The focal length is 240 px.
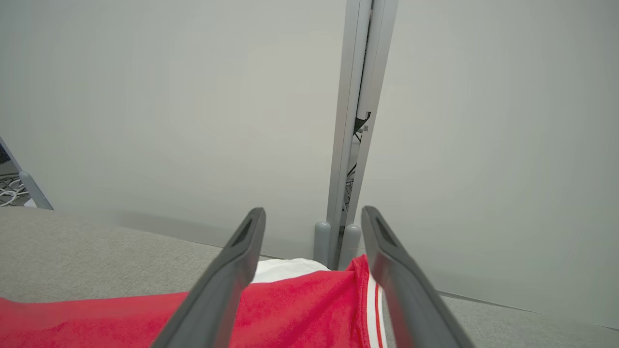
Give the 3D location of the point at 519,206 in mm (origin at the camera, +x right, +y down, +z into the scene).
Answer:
(391, 25, 431)

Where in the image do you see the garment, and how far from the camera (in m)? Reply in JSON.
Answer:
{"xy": [300, 304], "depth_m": 0.229}

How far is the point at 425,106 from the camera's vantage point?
38.7 cm

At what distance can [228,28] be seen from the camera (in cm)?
38.7

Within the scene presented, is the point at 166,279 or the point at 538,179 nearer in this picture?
the point at 166,279

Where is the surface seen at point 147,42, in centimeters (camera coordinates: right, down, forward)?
(-30.4, -28.3, 43.3)

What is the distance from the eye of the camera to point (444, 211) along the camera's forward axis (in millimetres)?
485

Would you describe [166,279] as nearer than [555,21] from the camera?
Yes

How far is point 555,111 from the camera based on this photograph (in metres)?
0.336

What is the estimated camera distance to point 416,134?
416 mm

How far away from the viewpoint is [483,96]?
0.355 metres

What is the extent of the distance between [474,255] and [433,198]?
0.182m

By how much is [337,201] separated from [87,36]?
615mm

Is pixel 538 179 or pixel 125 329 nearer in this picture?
pixel 125 329

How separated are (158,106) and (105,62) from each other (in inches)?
5.35

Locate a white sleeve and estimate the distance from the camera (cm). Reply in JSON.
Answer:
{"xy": [285, 268], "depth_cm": 28.5}

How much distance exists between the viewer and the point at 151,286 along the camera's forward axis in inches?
9.57

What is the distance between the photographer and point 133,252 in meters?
0.284

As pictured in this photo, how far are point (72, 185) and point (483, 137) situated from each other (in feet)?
3.350
